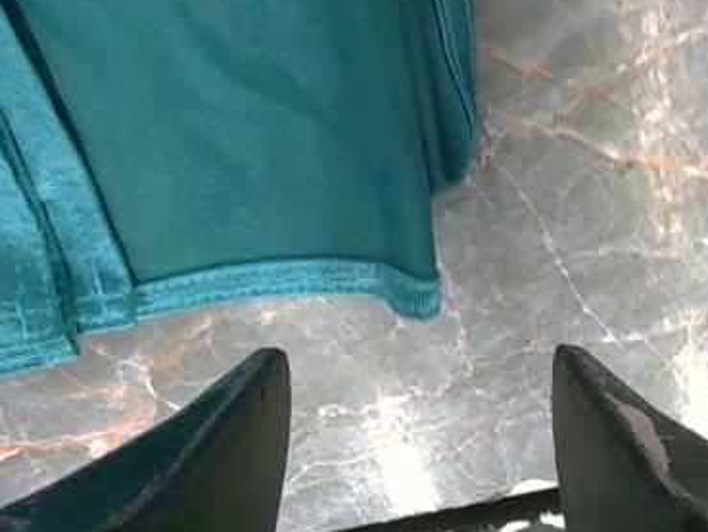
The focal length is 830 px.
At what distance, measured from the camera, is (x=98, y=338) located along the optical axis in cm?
19.7

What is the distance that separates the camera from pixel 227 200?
0.557 ft

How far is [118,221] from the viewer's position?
0.18 m

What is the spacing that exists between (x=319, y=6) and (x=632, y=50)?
0.06 meters

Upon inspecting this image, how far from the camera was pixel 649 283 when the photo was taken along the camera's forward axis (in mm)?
177

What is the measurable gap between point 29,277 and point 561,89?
11.5 centimetres

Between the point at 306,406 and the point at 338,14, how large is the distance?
0.10 m

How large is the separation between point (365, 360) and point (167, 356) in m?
0.05

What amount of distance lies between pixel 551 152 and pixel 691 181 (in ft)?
0.10

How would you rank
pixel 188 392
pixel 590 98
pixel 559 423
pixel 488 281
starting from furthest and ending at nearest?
pixel 188 392
pixel 488 281
pixel 590 98
pixel 559 423

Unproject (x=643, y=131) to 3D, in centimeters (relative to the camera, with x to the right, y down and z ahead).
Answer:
(5.8, -2.7, 16.1)

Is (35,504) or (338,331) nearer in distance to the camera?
(35,504)

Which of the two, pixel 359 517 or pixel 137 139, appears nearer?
pixel 137 139

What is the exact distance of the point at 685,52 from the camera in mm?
153

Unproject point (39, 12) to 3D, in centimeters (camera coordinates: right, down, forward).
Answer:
(-5.7, -4.6, 15.6)

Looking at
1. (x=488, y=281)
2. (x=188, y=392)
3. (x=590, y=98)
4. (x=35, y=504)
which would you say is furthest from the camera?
(x=188, y=392)

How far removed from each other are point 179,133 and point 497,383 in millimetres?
91

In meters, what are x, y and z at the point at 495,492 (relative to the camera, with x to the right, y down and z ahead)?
(0.037, 0.058, 0.211)

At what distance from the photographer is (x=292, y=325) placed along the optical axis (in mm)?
191

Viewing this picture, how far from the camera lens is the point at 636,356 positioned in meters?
0.19

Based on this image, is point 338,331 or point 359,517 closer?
point 338,331

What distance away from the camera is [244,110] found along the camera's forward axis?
159mm

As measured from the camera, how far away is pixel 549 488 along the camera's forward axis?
0.686 feet
